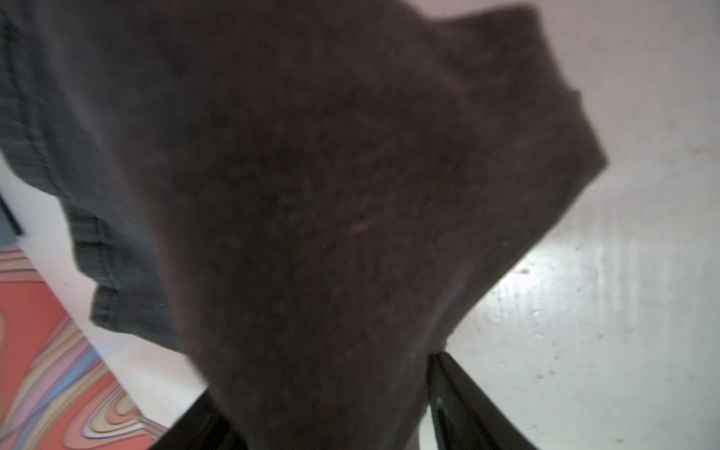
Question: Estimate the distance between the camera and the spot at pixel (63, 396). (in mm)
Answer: The spot at pixel (63, 396) sits about 457 millimeters away.

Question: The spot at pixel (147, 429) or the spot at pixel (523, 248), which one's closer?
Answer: The spot at pixel (523, 248) is closer to the camera.

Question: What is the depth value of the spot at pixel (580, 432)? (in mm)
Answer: Its depth is about 131 millimeters.

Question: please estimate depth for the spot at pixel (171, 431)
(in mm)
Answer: 63 millimeters.

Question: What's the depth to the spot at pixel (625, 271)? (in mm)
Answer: That's 97 millimeters.

